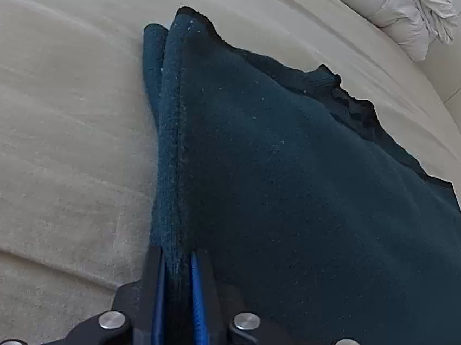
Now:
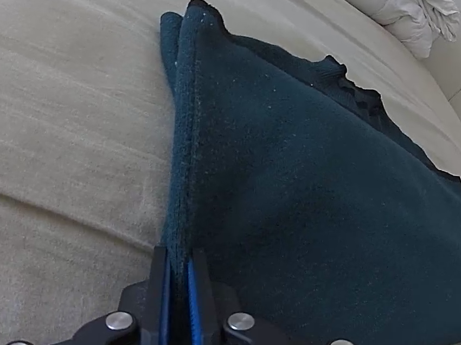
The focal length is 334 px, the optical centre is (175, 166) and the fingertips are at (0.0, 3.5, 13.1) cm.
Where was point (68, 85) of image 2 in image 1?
[39, 113]
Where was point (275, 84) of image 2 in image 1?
[264, 93]
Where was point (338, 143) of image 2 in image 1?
[328, 153]
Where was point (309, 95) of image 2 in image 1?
[300, 105]
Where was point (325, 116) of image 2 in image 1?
[315, 126]
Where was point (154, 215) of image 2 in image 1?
[128, 254]
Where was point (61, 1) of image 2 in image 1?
[37, 15]
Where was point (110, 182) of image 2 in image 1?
[82, 220]
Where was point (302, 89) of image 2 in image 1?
[293, 99]
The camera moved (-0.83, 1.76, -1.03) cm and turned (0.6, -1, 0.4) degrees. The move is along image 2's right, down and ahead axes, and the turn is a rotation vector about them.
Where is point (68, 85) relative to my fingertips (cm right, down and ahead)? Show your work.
Same point in image 1: (39, 113)
Lens distortion: noticeable, but triangulation still works here
Without the rotation = (39, 113) rotated by (-0.6, 1, -0.4) degrees = (46, 118)
Disparity in y = 118 − 85 = 33 px
Pixels from centre = 118 − 166 = -48 px
Depth = (focal length × move down − pixels from centre × move ahead) / disparity = (334 × 1.76 − (-48) × (-1.03)) / 33 = (587.84 − 49.44) / 33 = 538.4 / 33 = 16.3 cm
Right of the camera ≈ -5.5 cm
Down from the camera ≈ -4.2 cm
Offset = (right, down, depth) − fingertips = (-5.5, -4.2, 16.3) − (0.0, 3.5, 13.1) = (-5.5, -7.7, 3.2) cm
Between the fingers? no
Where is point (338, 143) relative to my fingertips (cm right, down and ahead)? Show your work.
Same point in image 1: (328, 153)
Lens distortion: too large to triangulate
Depth ≈ 23.8 cm
Right of the camera ≈ 12.7 cm
Down from the camera ≈ -1.8 cm
Offset = (right, down, depth) − fingertips = (12.7, -1.8, 23.8) − (0.0, 3.5, 13.1) = (12.7, -5.3, 10.7) cm
Between the fingers? no
